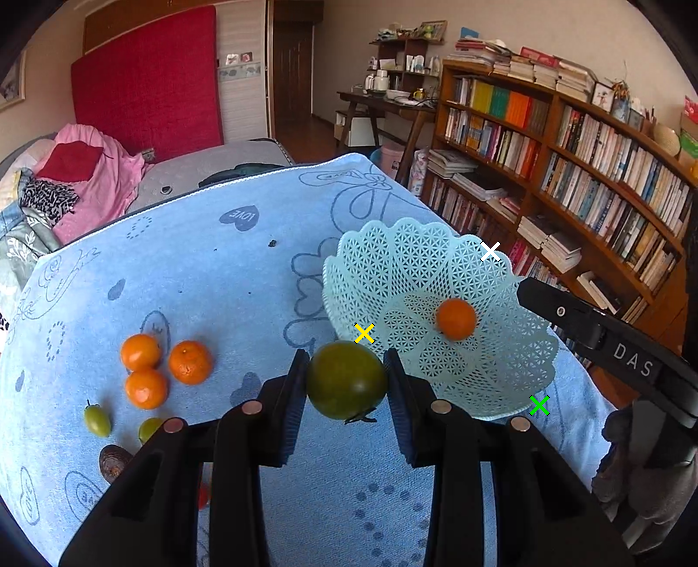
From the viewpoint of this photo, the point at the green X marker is 189 millimetres away.
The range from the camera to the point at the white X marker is 267 millimetres.
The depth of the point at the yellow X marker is 222 millimetres.
